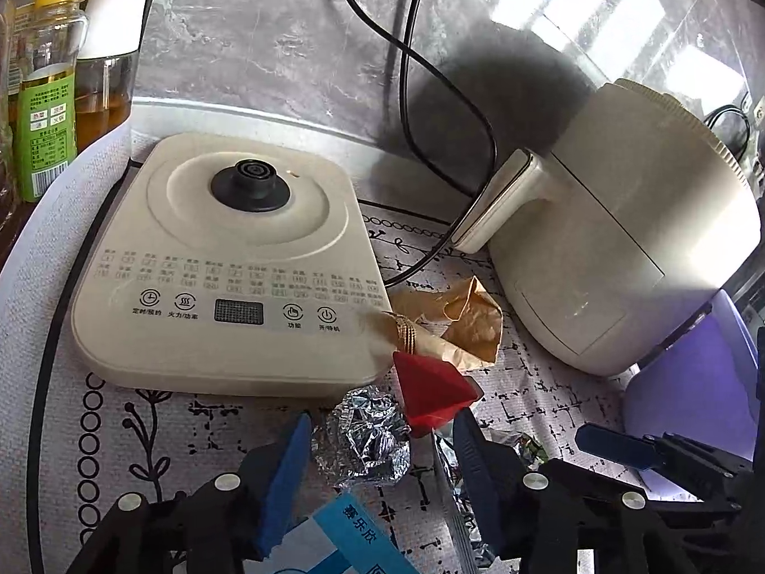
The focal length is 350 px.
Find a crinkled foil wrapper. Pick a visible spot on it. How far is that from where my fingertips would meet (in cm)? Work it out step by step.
Where the fingertips would meet: pixel (379, 419), depth: about 13.1 cm
Crinkled foil wrapper: pixel (360, 445), depth: about 13.4 cm
Forward = object depth - fingertip depth = 13.4 - 13.1 = 0.3 cm
Right of the fingertips: about -0.8 cm
Down from the fingertips: about 1.2 cm
Total distance = sqrt(forward^2 + right^2 + down^2) = sqrt(0.3^2 + (-0.8)^2 + 1.2^2) = 1.5 cm
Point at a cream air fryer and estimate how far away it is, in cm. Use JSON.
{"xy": [613, 233], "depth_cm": 21.5}
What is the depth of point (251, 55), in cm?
20.3
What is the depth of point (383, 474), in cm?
13.5
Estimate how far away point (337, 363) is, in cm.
16.1
